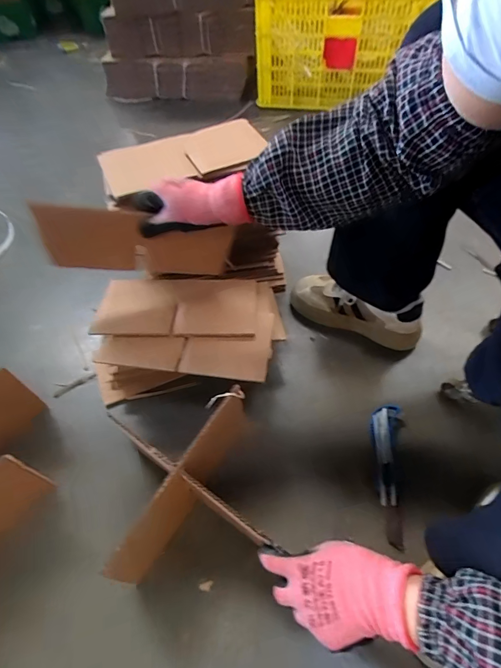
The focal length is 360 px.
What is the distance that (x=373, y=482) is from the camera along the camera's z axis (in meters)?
0.532

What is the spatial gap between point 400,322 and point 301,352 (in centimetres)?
17.9

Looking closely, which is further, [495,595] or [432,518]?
[432,518]

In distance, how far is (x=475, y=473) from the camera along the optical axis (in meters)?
0.512

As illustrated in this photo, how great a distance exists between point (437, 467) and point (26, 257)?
95.1cm

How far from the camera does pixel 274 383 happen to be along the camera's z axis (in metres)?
0.642

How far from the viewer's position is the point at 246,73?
1.367 metres

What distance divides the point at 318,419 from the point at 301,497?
12.9 centimetres

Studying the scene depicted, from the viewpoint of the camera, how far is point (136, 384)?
2.074 ft

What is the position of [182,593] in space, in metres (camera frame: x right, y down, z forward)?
(-0.086, 0.329, 0.462)

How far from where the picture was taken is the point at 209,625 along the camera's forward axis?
447mm

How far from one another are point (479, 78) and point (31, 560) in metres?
0.707

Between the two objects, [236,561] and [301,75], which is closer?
[236,561]

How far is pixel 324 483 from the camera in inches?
20.83

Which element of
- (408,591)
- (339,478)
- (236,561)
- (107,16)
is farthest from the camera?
(107,16)

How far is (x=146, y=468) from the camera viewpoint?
57.0cm

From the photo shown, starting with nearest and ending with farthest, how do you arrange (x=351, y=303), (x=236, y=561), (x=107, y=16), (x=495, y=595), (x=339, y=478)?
1. (x=495, y=595)
2. (x=236, y=561)
3. (x=339, y=478)
4. (x=351, y=303)
5. (x=107, y=16)

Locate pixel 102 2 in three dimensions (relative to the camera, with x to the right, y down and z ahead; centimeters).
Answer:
(-77.5, -173.4, 190.9)

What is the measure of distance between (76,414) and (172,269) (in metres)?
0.308

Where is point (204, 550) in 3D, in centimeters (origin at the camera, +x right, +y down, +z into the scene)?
(-6.1, 28.8, 48.4)

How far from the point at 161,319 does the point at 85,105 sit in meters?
1.170

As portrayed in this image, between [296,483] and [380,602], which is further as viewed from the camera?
[296,483]

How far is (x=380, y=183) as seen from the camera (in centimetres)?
37.8
